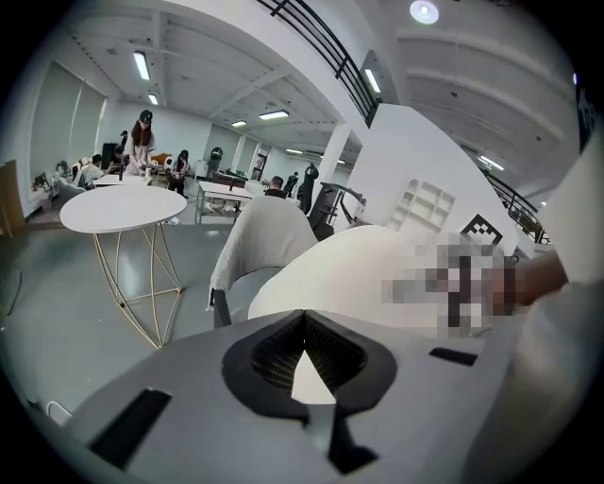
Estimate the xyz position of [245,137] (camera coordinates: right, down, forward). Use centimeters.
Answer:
(-219.9, -411.1, 469.3)

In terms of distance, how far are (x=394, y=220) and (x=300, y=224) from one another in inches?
111.86

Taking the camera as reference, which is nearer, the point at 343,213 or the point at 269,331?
the point at 269,331

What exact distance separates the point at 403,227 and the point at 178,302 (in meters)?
3.445

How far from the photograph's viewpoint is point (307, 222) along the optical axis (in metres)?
0.571

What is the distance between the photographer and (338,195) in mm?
2104

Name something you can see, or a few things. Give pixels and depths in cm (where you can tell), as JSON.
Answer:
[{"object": "chair", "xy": [264, 232], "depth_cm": 48.6}, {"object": "cushion", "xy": [359, 273]}]

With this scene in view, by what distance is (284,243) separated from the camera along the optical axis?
55.4 cm

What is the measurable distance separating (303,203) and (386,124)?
307.5 centimetres

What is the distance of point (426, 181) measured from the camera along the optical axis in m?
2.149

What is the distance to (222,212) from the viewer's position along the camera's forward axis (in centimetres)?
192.2

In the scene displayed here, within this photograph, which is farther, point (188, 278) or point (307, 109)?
point (307, 109)

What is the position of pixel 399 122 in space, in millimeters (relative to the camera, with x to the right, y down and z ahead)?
(2206, -2682, 2263)

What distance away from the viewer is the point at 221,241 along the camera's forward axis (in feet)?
5.180

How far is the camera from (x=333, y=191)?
211.2 centimetres

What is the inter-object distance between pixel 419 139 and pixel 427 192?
46.74 inches

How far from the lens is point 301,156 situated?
196.93 inches

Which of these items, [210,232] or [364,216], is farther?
[364,216]
